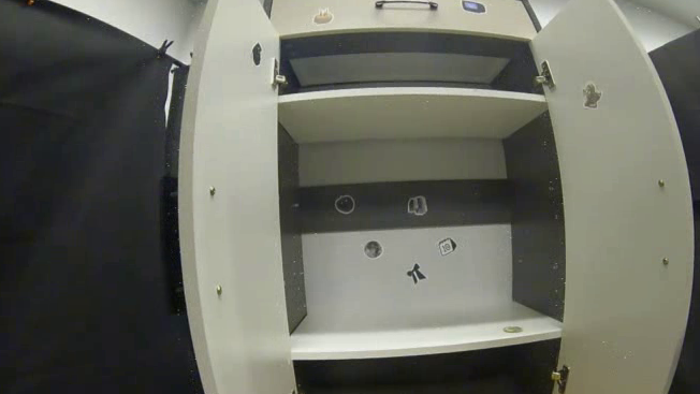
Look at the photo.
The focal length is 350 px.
Prompt: Camera distance of point [317, 208]? A rough figure will do. Tell me briefly.
Response: Approximately 73 cm.

Prompt: In this picture, how far from the camera is point [416, 96]? A rough figure will do. Tell me briefly.
Response: I'd estimate 52 cm.

Prompt: Estimate the distance from the camera to point [366, 222]. A rough figure will do. Tell me briefly.
Response: That's 73 cm.

Prompt: Depth of the white cabinet at pixel [413, 137] from the viewer? A rough figure will do. Tell me briefly.
Response: About 74 cm.

Prompt: camera to point [91, 99] distance pls
A rough figure will do. Tell me briefly.
Response: 72 cm or so.

Prompt: Next, the distance between point [333, 274] and the white cabinet at pixel [413, 137]. A rough figure will do. Tell me briefly.
Response: It's about 38 cm.

Prompt: Can you tell me which is farther away, point [333, 274] or point [629, 185]? Tell me briefly.
Response: Looks like point [333, 274].

